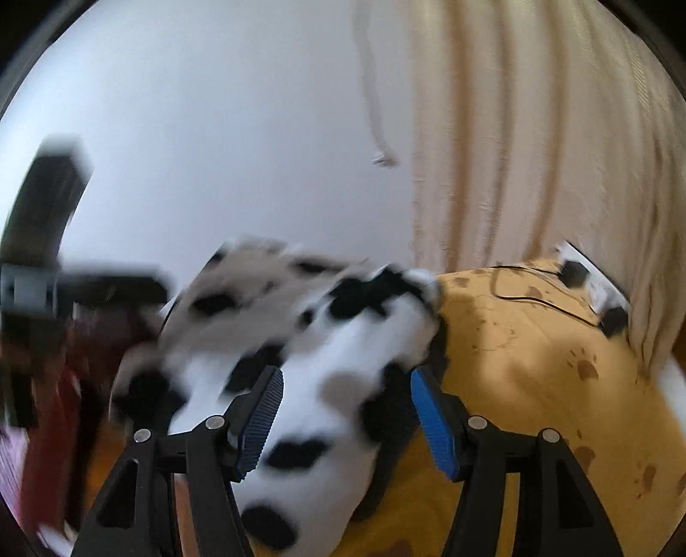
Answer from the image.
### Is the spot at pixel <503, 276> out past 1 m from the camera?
No.

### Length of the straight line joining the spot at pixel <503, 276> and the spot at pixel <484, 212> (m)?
Approx. 0.303 m.

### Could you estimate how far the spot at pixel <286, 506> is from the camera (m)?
Approx. 0.103 m.

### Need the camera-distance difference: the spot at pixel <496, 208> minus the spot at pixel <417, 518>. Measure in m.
Approx. 0.393 m.

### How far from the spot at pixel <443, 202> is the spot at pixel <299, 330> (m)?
Approx. 0.738 m.

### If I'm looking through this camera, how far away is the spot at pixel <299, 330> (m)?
Approx. 0.182 m.

